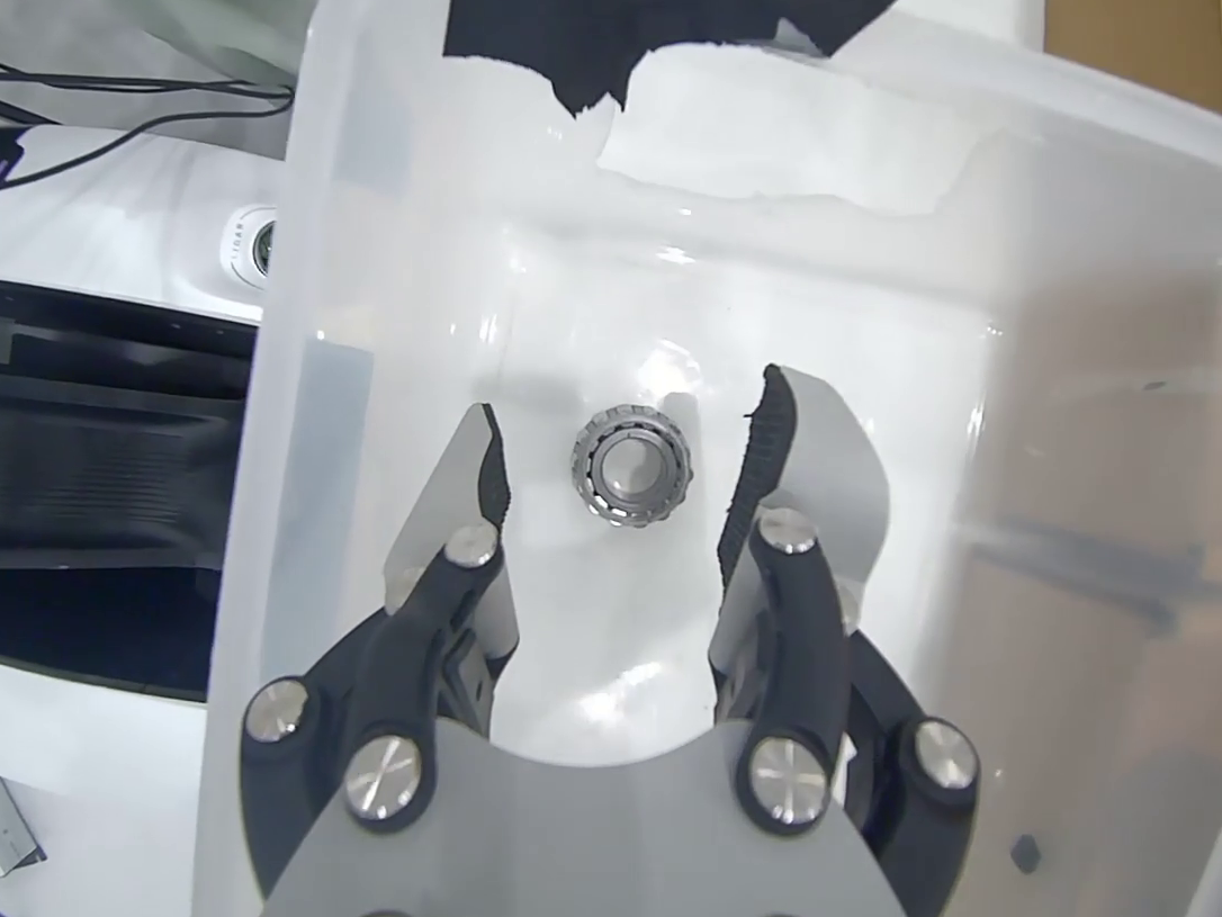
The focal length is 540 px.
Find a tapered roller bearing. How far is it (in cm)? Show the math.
Position in the image: (632, 475)
Endpoints: (632, 405), (632, 527)
Apparent size = 527 - 405 = 122 px
Real size ≈ 3.7 cm
Depth = focal length × real size / apparent size = 540 × 3.7 / 122 = 16.4 cm
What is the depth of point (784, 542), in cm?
8.4
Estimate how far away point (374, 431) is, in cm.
17.5
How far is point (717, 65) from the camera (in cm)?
17.2
